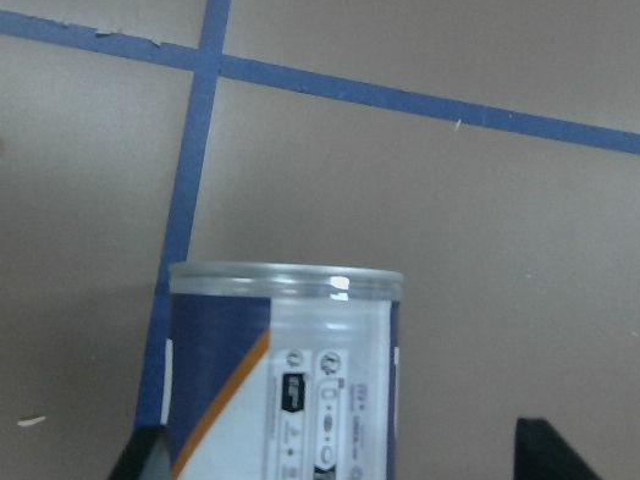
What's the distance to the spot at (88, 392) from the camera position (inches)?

8.1 inches

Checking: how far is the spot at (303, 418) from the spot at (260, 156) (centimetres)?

11.4 centimetres

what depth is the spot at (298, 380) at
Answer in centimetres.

14.8 centimetres

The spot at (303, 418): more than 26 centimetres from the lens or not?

no

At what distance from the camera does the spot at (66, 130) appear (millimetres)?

214 millimetres

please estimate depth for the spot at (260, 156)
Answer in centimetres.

22.7 centimetres

